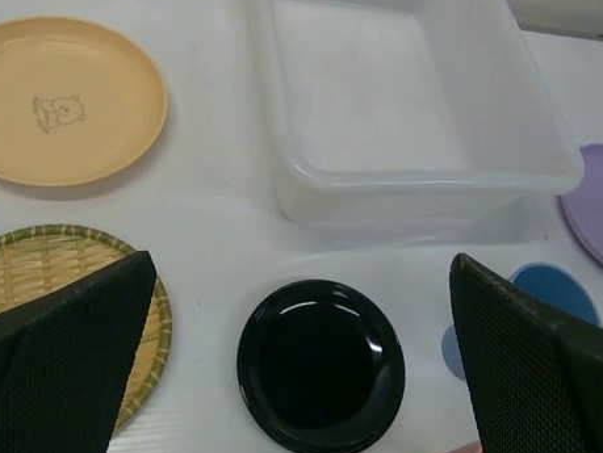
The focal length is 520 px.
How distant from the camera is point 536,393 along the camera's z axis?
0.087 meters

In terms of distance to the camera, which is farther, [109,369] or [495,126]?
[495,126]

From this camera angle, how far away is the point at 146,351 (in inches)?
16.19

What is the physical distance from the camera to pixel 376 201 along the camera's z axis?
0.461m

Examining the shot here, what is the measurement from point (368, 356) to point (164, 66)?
14.56 inches

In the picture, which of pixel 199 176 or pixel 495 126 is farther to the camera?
pixel 495 126

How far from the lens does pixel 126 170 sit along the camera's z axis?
1.611ft

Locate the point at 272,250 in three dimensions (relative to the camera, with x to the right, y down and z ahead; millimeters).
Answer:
(-27, 22, 498)

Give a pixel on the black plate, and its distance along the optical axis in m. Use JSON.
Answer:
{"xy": [319, 368], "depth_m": 0.449}

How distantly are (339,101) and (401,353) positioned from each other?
0.298 metres

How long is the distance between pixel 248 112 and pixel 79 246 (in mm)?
228

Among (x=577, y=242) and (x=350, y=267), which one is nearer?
(x=350, y=267)

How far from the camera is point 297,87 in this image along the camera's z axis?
59.4cm

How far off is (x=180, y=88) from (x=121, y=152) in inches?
4.16

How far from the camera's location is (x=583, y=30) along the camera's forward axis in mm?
855

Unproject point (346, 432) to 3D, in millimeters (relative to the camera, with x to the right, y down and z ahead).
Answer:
(37, 168, 427)

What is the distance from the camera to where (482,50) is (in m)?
0.597

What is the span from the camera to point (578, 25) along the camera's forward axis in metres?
0.840
